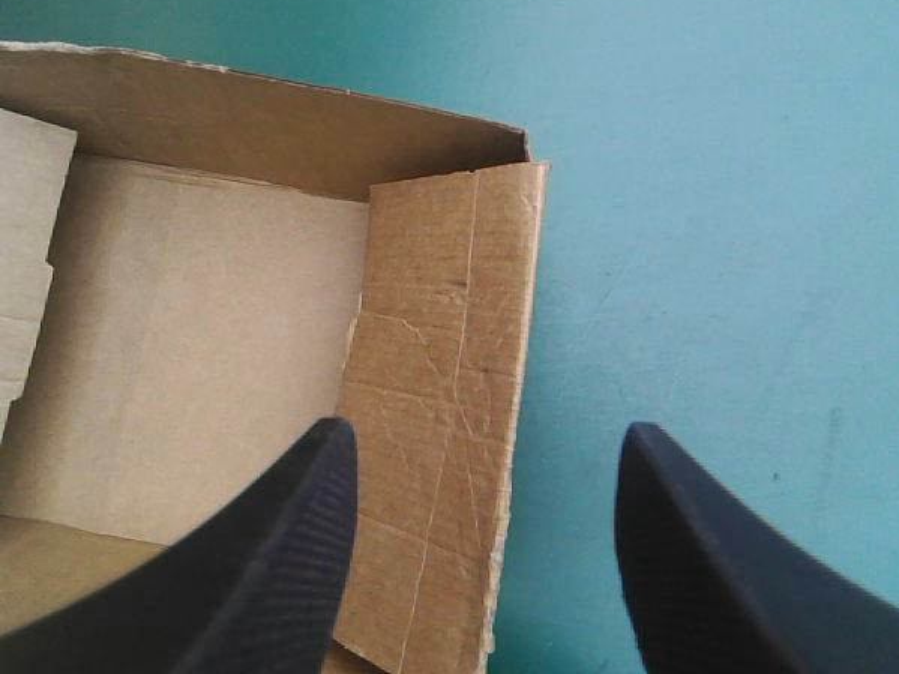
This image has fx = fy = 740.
The separation between the fingertips and the box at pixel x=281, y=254 measures 0.25 meters.
